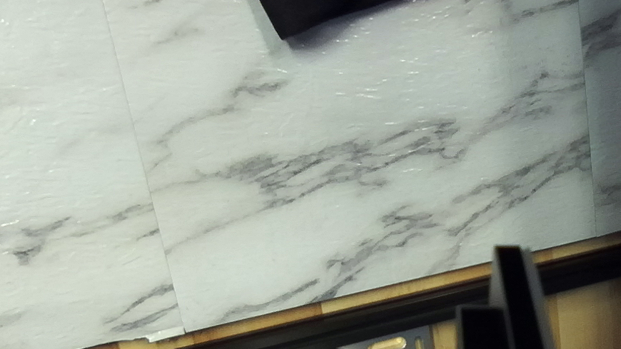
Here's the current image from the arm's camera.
At what distance from the camera does point <397, 41> appear (millimeters)? Return JSON.
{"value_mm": 501}
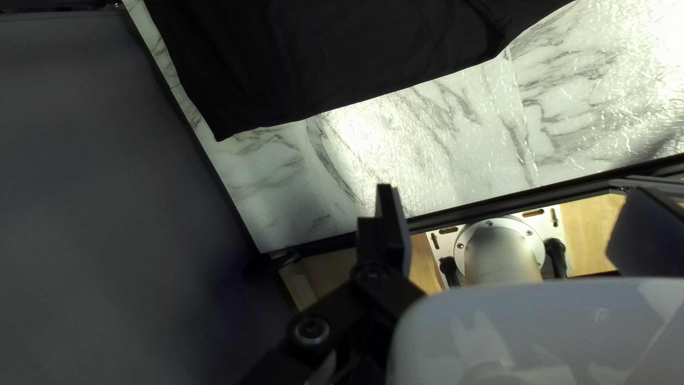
At what distance from the camera does point <556, 66> appear (millimeters)? Return JSON.
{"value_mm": 452}
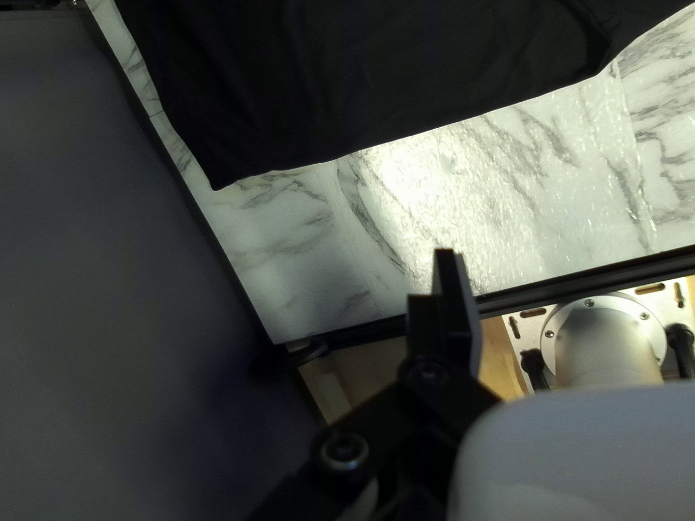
At what distance from the camera does point <169, 185> appear (millimeters)? Return JSON.
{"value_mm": 643}
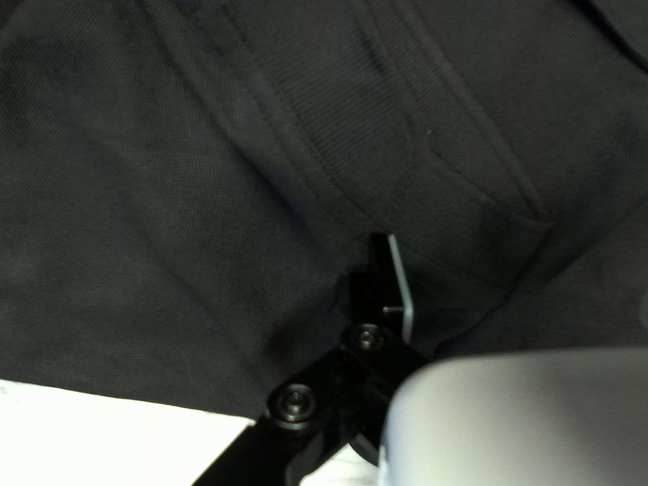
At what distance from the camera does point <315, 456> appear (millimeters)? Return JSON.
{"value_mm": 98}
